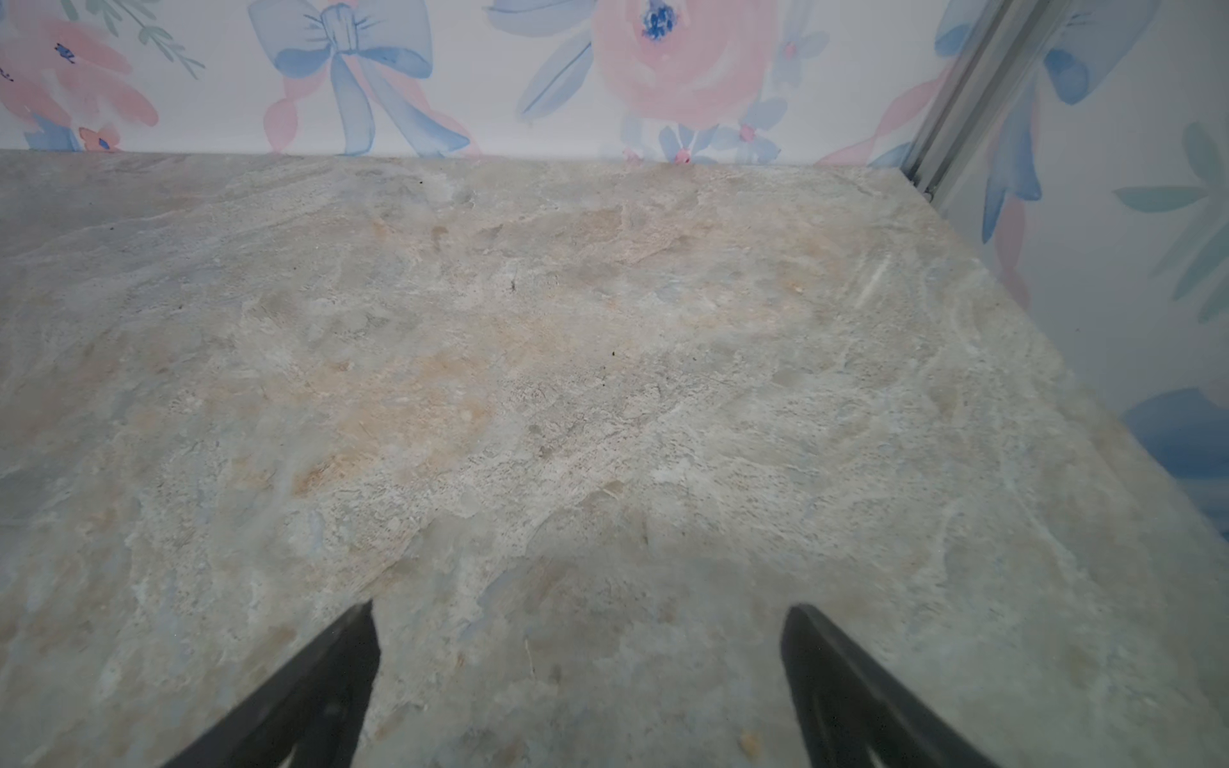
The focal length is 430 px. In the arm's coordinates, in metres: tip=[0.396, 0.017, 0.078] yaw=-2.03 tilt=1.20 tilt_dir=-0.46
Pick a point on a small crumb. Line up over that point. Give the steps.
Small crumb: at (749, 740)
Where the gripper would land: (574, 687)
Gap right in the image ≈ 0.056 m
Gap up in the image ≈ -0.014 m
Image right, in the arm's axes = (cos(yaw), sin(yaw)) = (cos(-2.03), sin(-2.03)) = (-0.443, -0.896)
Image up, in the arm's axes = (-sin(yaw), cos(yaw)) = (0.896, -0.443)
Move = gap right * image right + gap up * image up = 0.056 * (-0.443, -0.896) + (-0.014) * (0.896, -0.443) = (-0.037, -0.044) m
Target = tip + move = (0.396, 0.017) + (-0.037, -0.044) = (0.359, -0.027) m
Distance to move = sqrt((-0.037)^2 + (-0.044)^2) = 0.057 m
Lined up before the move (within 0.02 m)? 0.057 >= 0.02, so no
